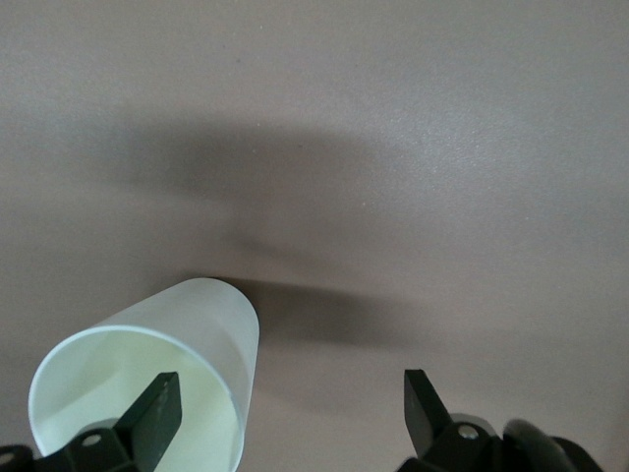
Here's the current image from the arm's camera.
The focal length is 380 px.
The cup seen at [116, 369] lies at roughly 17 centimetres from the camera.
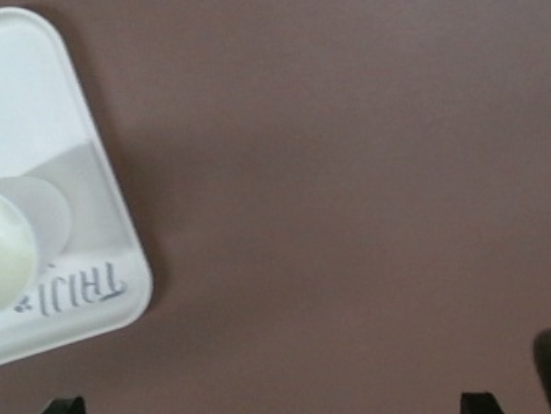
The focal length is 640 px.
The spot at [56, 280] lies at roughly 44 centimetres from the camera.
